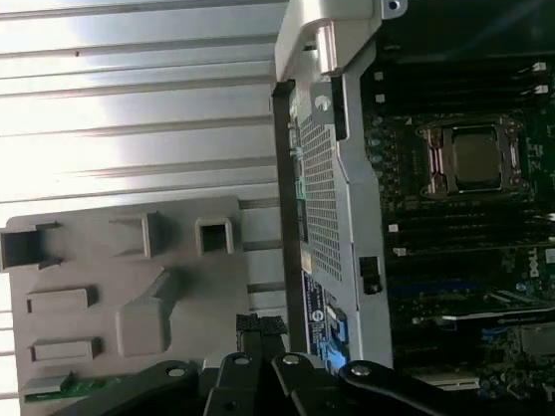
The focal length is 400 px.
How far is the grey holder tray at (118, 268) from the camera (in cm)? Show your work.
Physical size ≈ 21.8 cm
Opposite edges: (13, 318), (249, 286)
Size in pixels = sqrt((249 - 13)^2 + (318 - 286)^2) = 238 px
Depth = focal length * physical size / size in pixels = 400 * 21.8 / 238 = 36.6 cm
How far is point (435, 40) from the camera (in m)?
0.32
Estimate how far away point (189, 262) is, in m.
0.36
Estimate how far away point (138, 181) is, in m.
0.37
